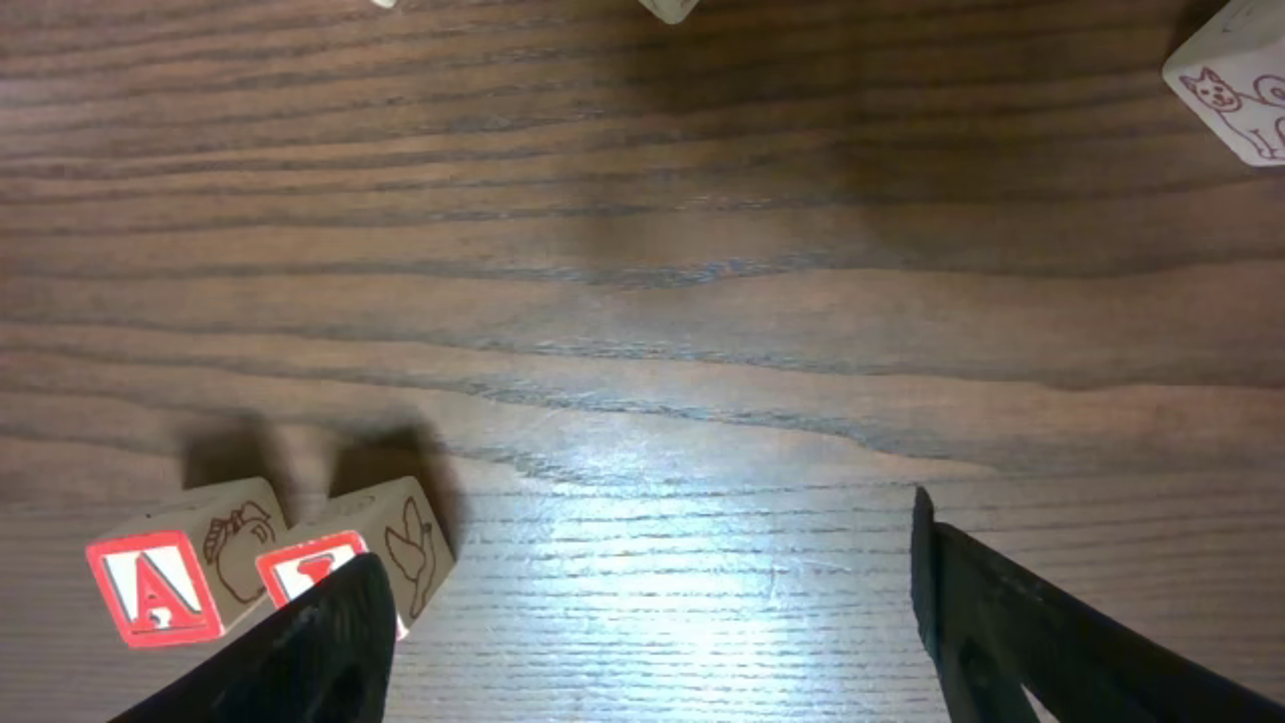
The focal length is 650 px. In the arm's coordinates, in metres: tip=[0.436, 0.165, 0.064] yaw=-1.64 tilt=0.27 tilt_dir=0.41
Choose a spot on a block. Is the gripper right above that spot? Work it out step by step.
Block: at (171, 563)
Spot straight below the gripper: (673, 445)
Error right in the image ~ -0.119 m
Error up in the image ~ -0.026 m
Image right, in the arm's axes = (cos(yaw), sin(yaw)) = (cos(-1.64), sin(-1.64)) = (-0.069, -0.998)
Image up, in the arm's axes = (-sin(yaw), cos(yaw)) = (0.998, -0.069)
Move = error right * image right + error up * image up = -0.119 * (-0.069, -0.998) + (-0.026) * (0.998, -0.069) = (-0.018, 0.121) m
Goal = tip + move = (0.436, 0.165) + (-0.018, 0.121) = (0.418, 0.286) m
Distance to move = sqrt((-0.018)**2 + 0.121**2) = 0.122 m
Lined up (within 0.02 m)? 0.122 >= 0.02, so no
